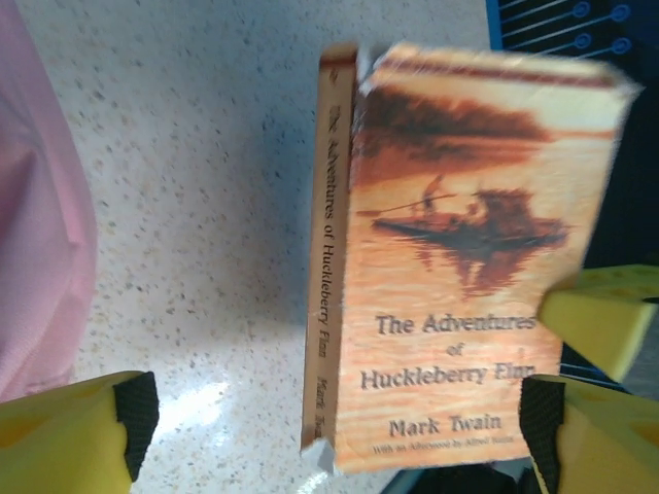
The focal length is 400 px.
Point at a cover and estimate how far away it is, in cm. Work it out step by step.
Pixel: (462, 257)
Edges: (465, 462), (499, 55)
Size in the image = sqrt((499 - 465)**2 + (462 - 55)**2) = 408 px
True size ~ 17.3 cm
Depth = focal length * true size / size in the image = 400 * 17.3 / 408 = 17.0 cm
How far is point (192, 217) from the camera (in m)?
0.226
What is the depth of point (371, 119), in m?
0.144
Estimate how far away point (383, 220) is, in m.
0.153
